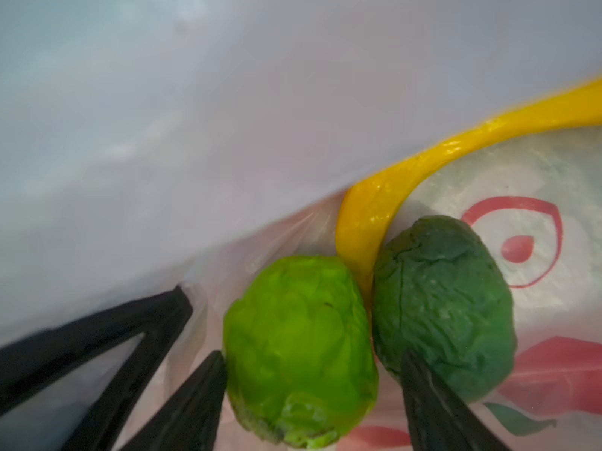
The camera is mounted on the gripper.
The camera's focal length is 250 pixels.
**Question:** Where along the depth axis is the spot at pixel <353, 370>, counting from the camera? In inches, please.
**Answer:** 3.5 inches

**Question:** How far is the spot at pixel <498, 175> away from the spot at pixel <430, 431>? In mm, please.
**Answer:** 118 millimeters

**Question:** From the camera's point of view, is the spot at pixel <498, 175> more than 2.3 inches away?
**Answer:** yes

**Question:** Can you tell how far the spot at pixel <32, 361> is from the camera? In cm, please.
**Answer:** 6.9 centimeters

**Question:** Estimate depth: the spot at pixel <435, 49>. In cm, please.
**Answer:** 13.1 centimeters

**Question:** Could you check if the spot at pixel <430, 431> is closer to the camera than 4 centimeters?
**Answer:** no

